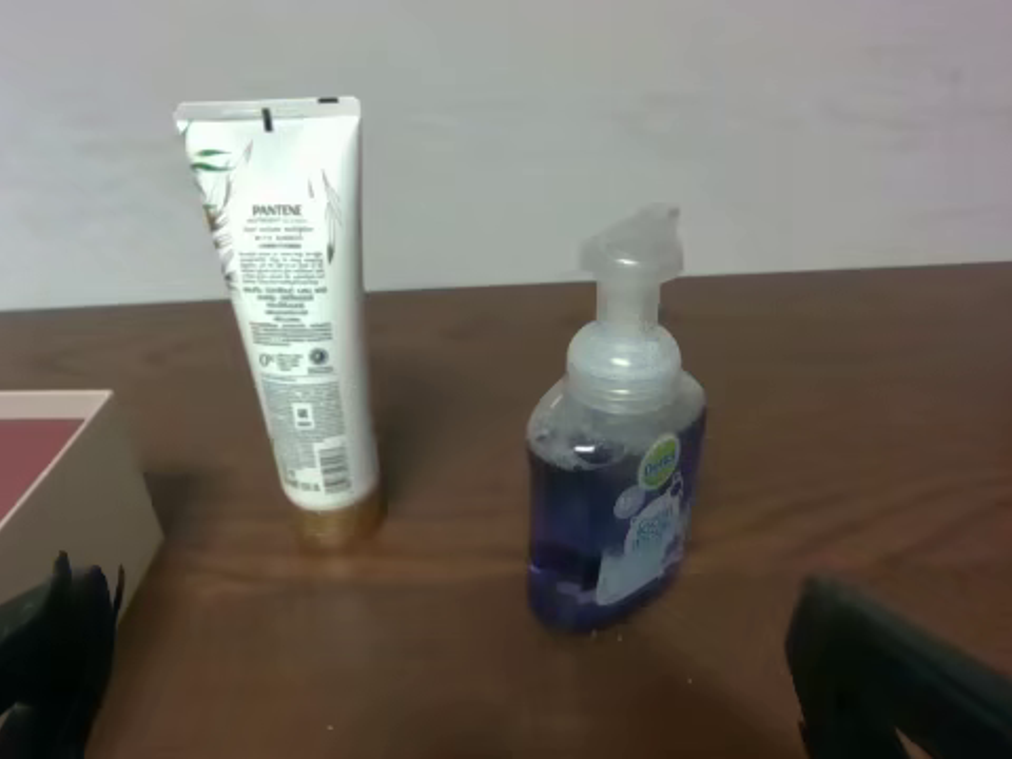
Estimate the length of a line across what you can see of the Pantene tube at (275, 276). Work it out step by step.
Actual size ≈ 17.9 cm
Edge pixels: (267, 101), (287, 493)
Size in the image = √((287 - 267)² + (493 - 101)²) = 393 px
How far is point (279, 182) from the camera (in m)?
0.266
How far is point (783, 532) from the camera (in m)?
0.342
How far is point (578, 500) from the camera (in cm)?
25.4
